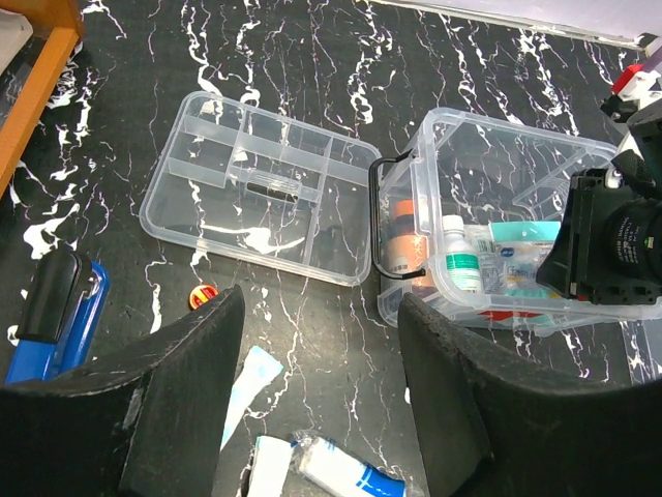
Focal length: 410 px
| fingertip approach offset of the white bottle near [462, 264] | 0.15 meters |
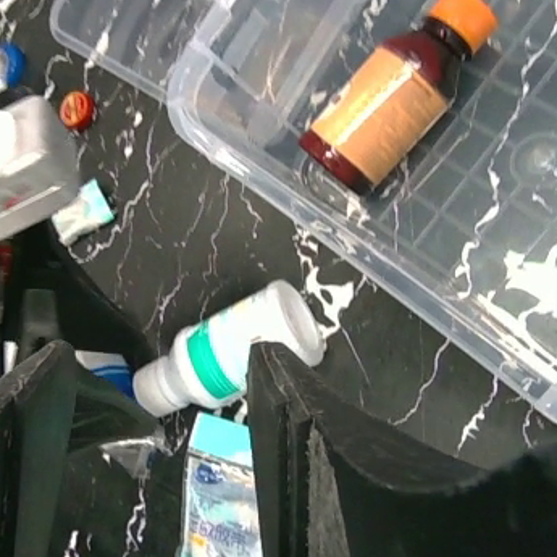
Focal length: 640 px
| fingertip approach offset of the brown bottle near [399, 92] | 0.16 meters |
